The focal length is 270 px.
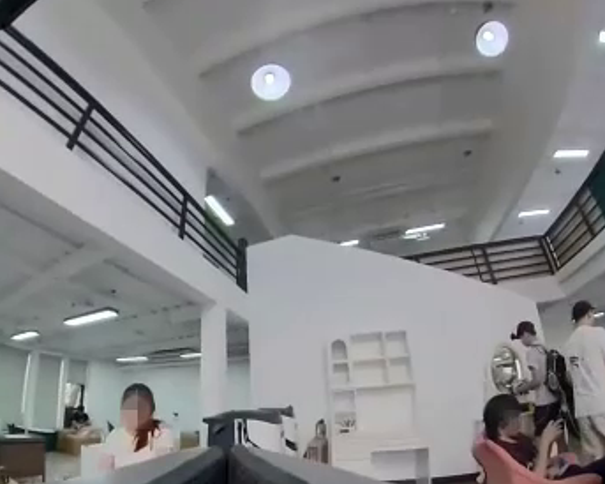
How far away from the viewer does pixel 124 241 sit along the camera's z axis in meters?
1.838

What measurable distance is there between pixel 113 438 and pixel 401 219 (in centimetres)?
787.7

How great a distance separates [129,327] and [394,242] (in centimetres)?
708.6

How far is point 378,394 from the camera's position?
9.275 feet

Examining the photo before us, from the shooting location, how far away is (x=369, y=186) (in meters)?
6.850

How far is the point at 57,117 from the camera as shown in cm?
165.9

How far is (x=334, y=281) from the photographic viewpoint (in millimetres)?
3809

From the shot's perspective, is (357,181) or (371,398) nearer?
(371,398)

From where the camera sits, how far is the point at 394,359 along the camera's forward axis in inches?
118.91

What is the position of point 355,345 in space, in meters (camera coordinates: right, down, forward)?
(0.697, 1.239, 3.199)

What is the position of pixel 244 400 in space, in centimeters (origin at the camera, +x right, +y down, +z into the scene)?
(-110.9, 327.3, 481.8)

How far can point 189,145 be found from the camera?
4159 mm

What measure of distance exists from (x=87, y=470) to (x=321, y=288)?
188.97 inches

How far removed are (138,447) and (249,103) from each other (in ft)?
18.158

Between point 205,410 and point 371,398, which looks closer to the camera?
point 205,410

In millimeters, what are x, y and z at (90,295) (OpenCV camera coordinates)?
(-2837, 596, 2833)

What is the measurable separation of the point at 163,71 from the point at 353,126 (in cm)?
371.8

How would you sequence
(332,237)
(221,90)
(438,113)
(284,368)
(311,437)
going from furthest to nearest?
1. (332,237)
2. (438,113)
3. (221,90)
4. (284,368)
5. (311,437)

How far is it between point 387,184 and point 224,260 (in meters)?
4.581

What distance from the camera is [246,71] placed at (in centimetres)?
451.6

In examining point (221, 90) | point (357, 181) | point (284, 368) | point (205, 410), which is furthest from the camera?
point (357, 181)

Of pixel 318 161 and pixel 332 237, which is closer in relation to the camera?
pixel 318 161

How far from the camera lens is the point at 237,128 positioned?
17.580 feet
